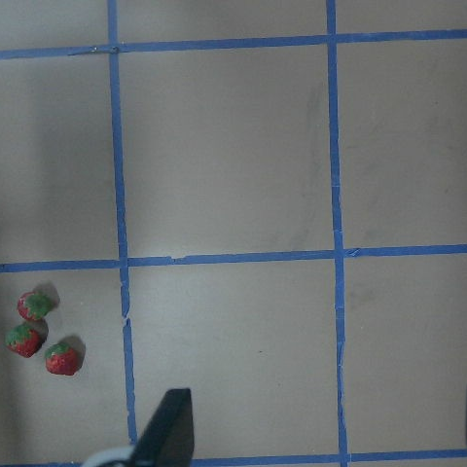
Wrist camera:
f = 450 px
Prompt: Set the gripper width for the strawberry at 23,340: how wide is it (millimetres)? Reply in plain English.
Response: A gripper closing on the strawberry at 23,340 needs an opening of about 35 millimetres.

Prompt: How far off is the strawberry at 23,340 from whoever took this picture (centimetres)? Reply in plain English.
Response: The distance between the lens and the strawberry at 23,340 is 48.6 centimetres.

